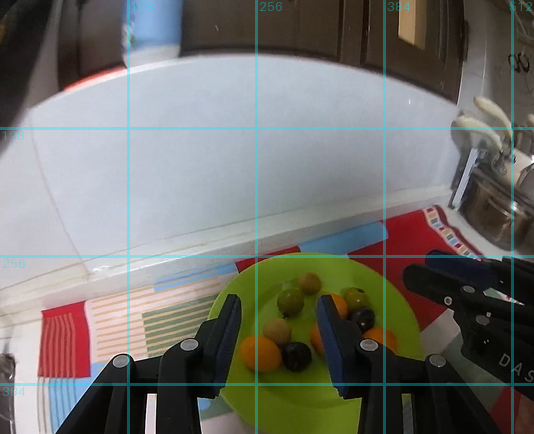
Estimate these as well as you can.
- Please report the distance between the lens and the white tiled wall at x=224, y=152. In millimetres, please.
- ~230 mm
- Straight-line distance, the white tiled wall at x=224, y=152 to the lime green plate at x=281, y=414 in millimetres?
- ~244 mm
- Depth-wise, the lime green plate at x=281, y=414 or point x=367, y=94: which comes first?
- The lime green plate at x=281, y=414
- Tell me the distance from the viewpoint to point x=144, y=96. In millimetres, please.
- ~168 mm
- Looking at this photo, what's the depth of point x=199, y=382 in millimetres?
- ~62 mm
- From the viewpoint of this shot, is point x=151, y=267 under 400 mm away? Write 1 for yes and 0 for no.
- 1
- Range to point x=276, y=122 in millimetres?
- ~232 mm
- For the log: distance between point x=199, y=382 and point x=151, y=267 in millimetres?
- ~214 mm
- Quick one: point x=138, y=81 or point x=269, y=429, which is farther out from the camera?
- Point x=138, y=81
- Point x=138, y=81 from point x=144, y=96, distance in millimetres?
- ~16 mm
